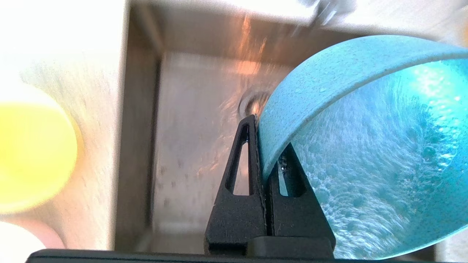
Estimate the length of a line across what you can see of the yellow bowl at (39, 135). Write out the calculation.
Physical span ~ 12.3 cm
Opposite edges: (39, 90), (39, 204)
Span in the image = 204 - 90 = 114 px
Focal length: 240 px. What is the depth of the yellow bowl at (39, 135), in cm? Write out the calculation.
Distance from the camera = focal length * physical span / span in the image = 240 * 12.3 / 114 = 25.9 cm
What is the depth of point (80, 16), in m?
0.297
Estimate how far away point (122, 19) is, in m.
0.310
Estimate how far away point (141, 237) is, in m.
0.431
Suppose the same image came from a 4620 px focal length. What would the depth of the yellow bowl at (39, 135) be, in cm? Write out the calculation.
Distance from the camera = focal length * physical span / span in the image = 4620 * 12.3 / 114 = 498.5 cm
